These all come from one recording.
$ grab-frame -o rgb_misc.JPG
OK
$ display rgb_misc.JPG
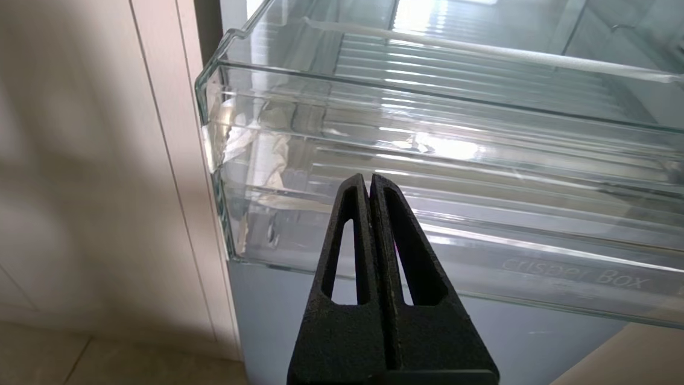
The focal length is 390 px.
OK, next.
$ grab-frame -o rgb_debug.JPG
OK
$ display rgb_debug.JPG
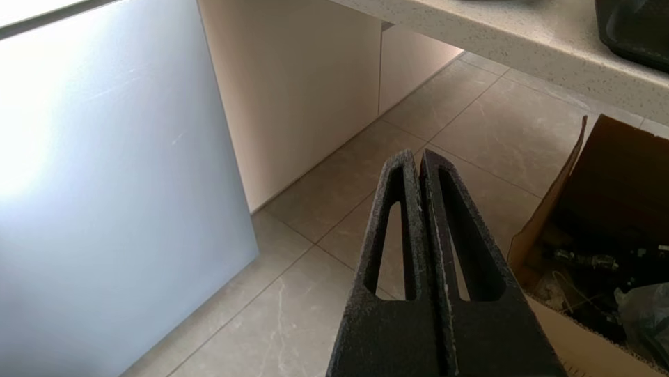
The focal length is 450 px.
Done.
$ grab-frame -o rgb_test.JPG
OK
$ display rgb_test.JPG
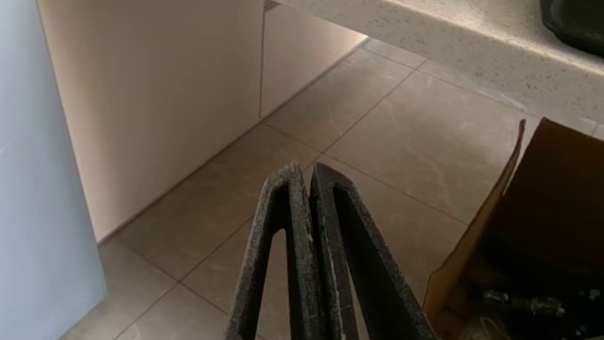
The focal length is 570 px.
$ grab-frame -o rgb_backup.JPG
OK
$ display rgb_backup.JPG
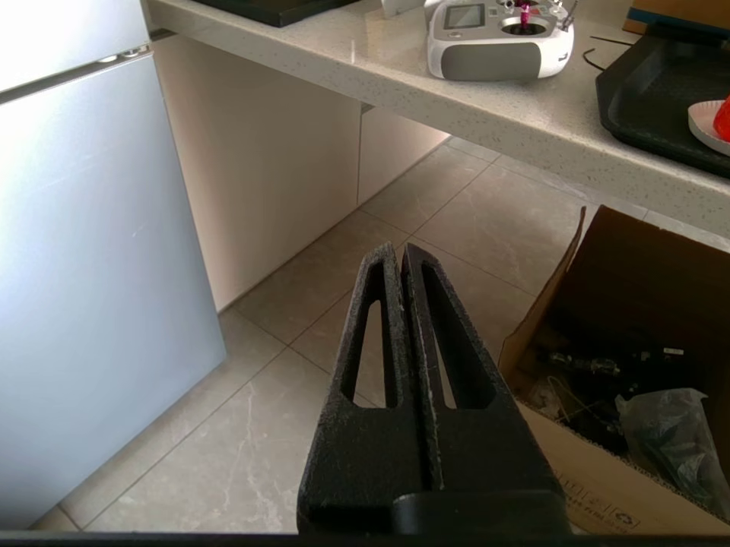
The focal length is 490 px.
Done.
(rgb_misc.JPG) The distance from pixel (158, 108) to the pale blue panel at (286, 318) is 40 centimeters.
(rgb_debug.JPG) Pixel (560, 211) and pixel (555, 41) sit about 89 centimeters from each other.
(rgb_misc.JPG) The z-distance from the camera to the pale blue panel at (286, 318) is 68 centimeters.
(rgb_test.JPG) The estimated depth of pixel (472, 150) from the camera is 169 centimeters.
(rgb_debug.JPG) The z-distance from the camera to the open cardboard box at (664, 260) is 105 centimeters.
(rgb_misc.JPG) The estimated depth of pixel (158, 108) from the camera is 51 centimeters.
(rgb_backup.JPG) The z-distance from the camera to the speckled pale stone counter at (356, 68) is 57 centimeters.
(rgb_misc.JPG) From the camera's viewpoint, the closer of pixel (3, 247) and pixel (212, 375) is pixel (3, 247).
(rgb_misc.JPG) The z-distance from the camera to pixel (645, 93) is 46 centimeters.
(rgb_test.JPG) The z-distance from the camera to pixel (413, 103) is 184 centimeters.
